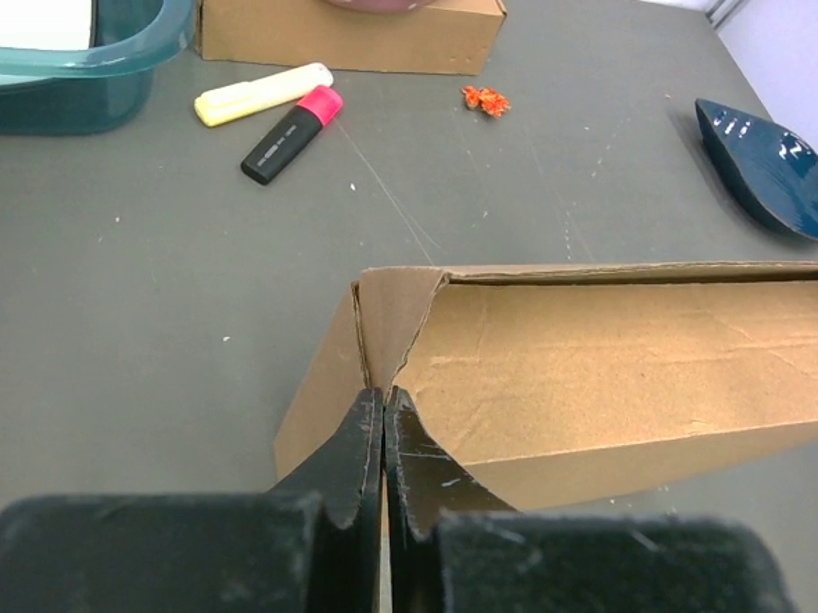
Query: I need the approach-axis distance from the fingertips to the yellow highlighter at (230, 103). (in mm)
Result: The gripper's remaining advance to be level with the yellow highlighter at (230, 103) is 302 mm.
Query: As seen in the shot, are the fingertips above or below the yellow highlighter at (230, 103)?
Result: In the shot, the fingertips are below the yellow highlighter at (230, 103).
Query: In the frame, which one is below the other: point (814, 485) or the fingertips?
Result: Point (814, 485) appears below the fingertips in the frame.
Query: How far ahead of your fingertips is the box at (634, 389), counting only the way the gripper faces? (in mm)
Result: Depth-wise, along the approach, the box at (634, 389) lies in front of the fingers by 27 mm.
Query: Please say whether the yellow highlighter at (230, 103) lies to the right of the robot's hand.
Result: no
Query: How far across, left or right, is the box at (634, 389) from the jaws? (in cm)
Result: The left-right offset of the box at (634, 389) with respect to the end effector is 9 cm right.
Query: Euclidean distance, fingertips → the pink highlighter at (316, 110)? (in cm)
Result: Right now, the pink highlighter at (316, 110) is 33 cm from the gripper tips.
